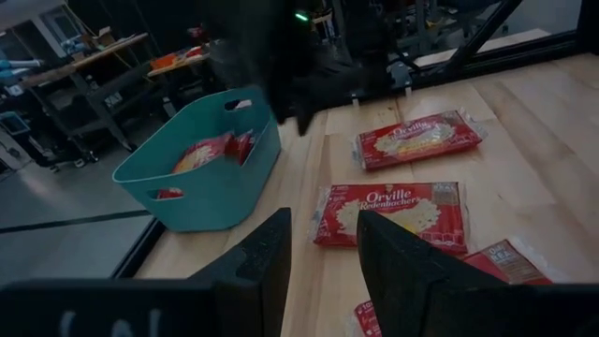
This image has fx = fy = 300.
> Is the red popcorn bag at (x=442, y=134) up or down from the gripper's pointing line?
Down
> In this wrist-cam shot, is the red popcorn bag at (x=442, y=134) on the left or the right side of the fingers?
Right
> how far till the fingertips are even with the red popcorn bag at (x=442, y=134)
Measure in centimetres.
33.8 cm
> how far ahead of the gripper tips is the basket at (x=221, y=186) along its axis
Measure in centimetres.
26.4 cm
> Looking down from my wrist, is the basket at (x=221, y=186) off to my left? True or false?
True
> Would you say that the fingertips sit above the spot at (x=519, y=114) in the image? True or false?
False
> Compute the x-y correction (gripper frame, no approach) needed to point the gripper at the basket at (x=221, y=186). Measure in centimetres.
11.4 cm left / 9.7 cm down
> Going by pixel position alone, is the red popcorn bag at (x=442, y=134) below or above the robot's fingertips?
Above
